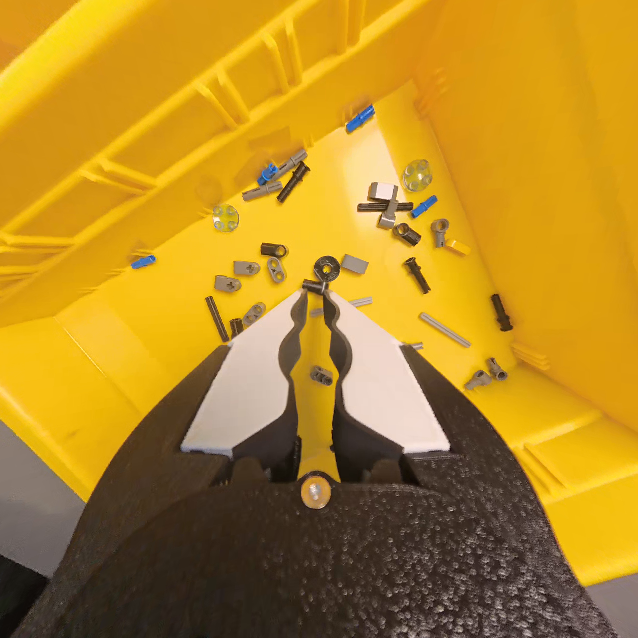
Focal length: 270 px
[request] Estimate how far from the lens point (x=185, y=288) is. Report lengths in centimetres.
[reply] 17.2 cm
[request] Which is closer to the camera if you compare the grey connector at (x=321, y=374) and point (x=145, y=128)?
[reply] point (x=145, y=128)
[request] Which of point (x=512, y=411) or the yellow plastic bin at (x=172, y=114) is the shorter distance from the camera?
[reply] the yellow plastic bin at (x=172, y=114)
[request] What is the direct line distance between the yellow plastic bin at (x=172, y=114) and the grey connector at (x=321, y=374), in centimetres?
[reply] 14.6 cm
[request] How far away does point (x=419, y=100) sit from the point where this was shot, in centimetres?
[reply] 13.6 cm
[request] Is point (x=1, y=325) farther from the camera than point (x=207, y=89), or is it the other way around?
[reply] point (x=1, y=325)
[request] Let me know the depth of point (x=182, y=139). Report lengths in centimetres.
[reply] 9.6 cm
